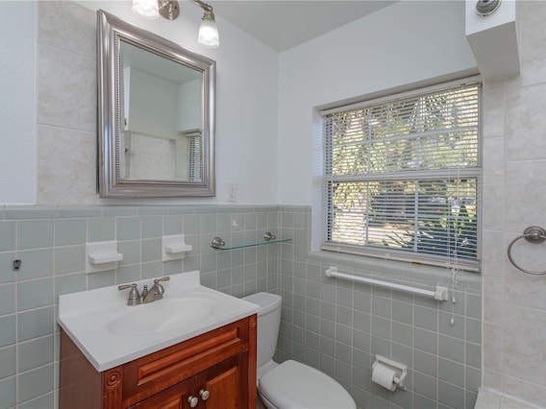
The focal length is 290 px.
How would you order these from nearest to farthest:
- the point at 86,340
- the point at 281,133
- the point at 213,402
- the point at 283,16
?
the point at 86,340 → the point at 213,402 → the point at 283,16 → the point at 281,133

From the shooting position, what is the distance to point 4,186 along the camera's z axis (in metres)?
1.05

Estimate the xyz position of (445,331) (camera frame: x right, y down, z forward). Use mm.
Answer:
(858, 633, 1457)

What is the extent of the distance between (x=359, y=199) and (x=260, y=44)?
1.28 m

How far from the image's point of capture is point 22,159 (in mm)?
1091

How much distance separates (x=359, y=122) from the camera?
1.90 meters

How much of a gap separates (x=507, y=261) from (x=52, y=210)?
191cm

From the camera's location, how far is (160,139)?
1485 mm

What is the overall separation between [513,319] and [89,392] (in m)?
1.66

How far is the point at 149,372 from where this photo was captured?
3.14 ft

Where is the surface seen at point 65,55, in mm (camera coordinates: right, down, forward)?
(-844, -609, 1177)

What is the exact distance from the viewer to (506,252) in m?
1.29

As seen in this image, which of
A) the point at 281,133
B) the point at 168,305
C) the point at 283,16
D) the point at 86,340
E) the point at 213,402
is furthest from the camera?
the point at 281,133

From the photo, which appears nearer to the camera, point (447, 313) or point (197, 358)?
point (197, 358)

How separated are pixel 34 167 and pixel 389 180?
1749 mm

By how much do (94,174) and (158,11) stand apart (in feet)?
2.49

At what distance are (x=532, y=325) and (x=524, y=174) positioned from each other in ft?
2.09

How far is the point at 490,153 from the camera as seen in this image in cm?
132

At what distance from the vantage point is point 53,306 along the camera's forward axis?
1.15 m

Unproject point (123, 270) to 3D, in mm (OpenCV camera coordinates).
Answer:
(-693, 305, 1343)

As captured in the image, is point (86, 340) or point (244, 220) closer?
point (86, 340)

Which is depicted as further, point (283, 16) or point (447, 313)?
point (283, 16)

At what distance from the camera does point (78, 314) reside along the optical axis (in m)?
1.19
